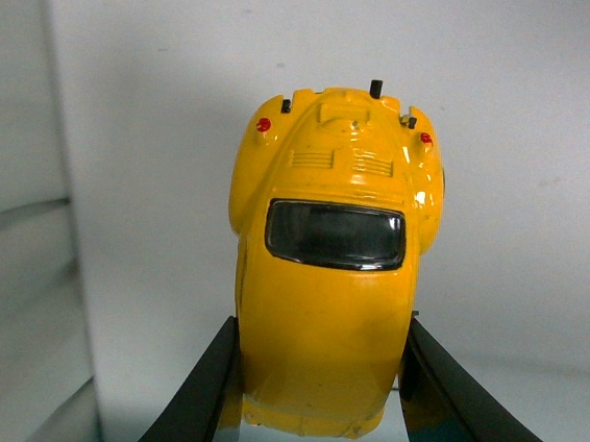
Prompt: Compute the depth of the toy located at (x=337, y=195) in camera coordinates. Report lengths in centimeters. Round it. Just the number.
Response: 8

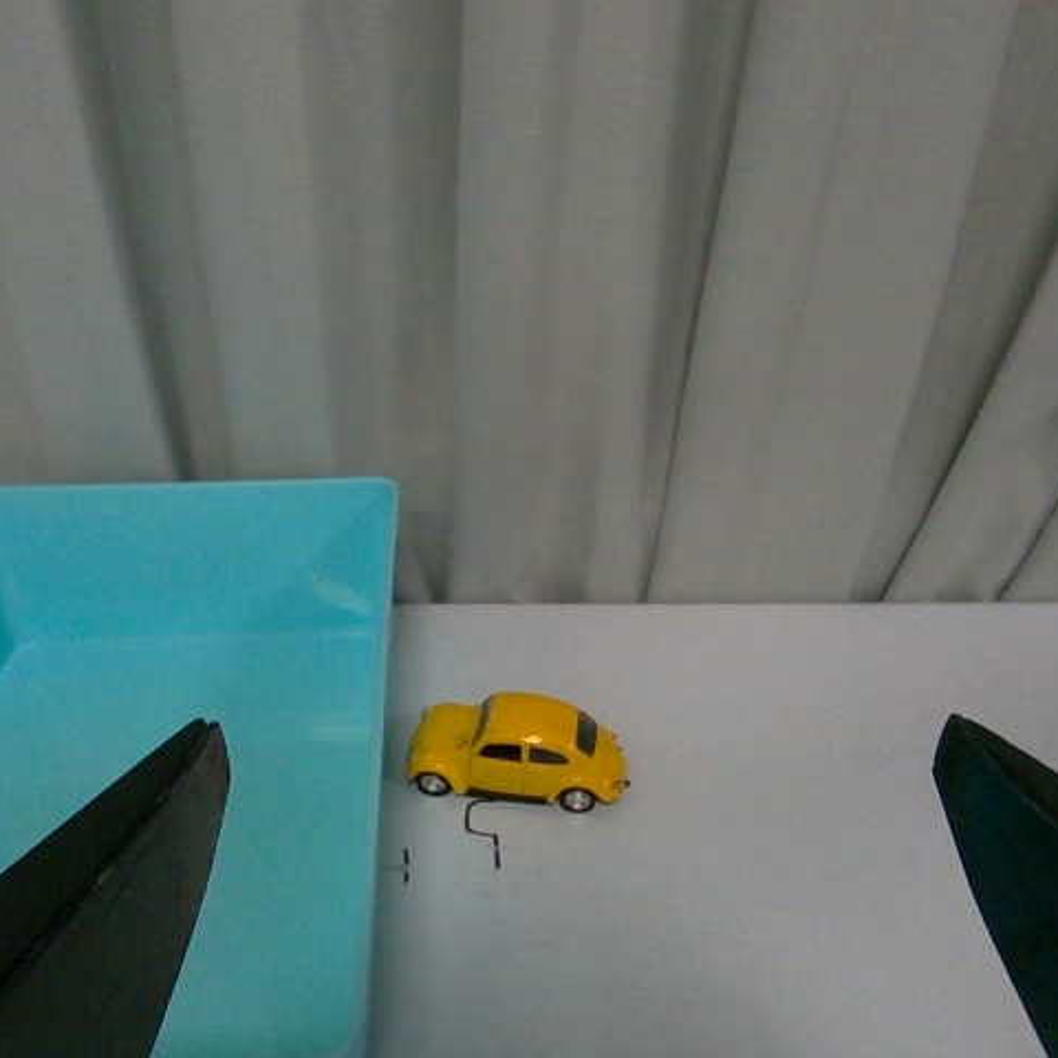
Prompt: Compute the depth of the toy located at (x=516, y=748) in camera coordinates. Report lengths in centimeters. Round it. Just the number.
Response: 41

